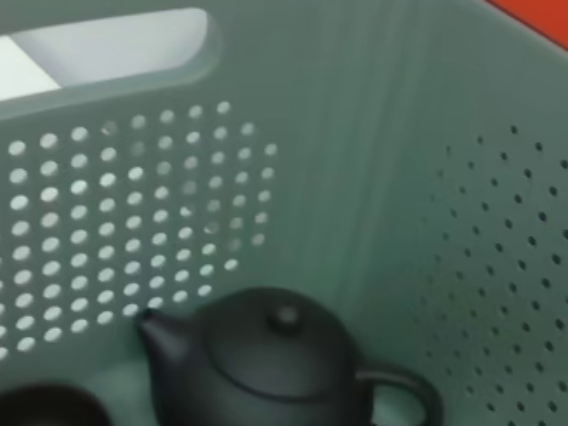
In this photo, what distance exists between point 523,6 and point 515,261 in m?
0.085

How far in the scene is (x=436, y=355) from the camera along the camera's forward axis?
40.0cm

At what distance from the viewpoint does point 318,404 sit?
1.178ft

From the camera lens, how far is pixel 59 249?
35.7cm

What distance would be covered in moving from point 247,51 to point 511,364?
0.142 metres

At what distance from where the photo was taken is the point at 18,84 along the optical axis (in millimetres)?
555

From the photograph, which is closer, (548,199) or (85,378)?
(548,199)

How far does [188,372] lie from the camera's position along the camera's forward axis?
0.360m

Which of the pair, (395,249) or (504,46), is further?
(395,249)

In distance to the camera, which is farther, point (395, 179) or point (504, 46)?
point (395, 179)

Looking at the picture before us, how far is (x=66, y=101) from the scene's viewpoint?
325 mm

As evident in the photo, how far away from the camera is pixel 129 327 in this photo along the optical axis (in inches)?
15.59

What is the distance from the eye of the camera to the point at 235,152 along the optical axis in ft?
1.216

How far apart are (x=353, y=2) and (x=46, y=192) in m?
0.117

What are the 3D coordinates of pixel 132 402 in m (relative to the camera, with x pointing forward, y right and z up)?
(0.395, -0.057, -0.072)

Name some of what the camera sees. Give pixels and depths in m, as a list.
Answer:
- storage bin (80,186): 0.346 m
- black teapot (266,386): 0.355 m

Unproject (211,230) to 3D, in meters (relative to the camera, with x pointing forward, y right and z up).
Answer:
(0.388, -0.027, -0.006)

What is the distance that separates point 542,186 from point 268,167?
3.99 inches
